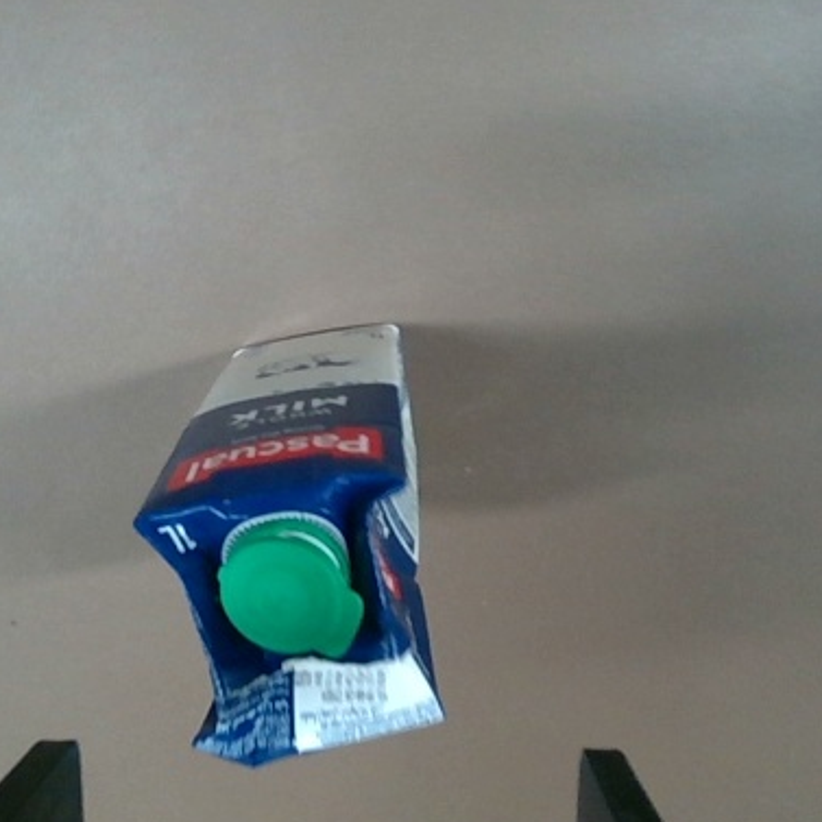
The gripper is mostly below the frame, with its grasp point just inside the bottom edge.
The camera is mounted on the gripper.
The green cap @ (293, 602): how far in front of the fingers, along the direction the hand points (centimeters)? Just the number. 3.8
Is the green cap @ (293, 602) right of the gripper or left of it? left
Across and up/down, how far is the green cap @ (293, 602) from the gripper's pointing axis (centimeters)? left by 1.1, up by 2.9
